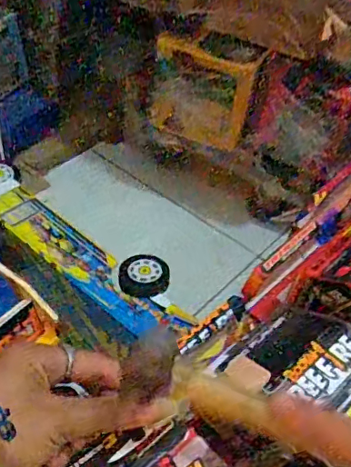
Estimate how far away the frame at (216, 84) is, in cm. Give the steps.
Opposite edges: (156, 39), (264, 60)
Physical size ≈ 16.7 cm
Size in pixels = √((264 - 156)² + (60 - 39)²) = 110 px
Focal length ≈ 520 px
Distance = focal length × physical size / size in pixels = 520 × 16.7 / 110 = 78.9 cm
